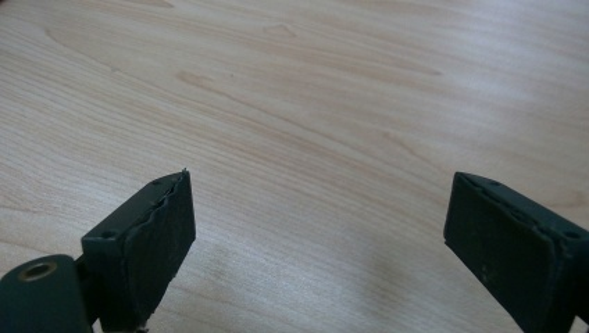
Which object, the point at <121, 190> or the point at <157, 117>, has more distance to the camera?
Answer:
The point at <157, 117>
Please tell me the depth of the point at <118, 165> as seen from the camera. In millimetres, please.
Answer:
Around 138mm
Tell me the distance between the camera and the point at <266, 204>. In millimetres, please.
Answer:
Around 133mm
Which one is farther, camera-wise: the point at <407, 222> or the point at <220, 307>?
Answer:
The point at <407, 222>
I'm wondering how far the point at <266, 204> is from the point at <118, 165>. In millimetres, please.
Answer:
Around 71mm
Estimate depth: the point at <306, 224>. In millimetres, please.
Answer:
Around 130mm
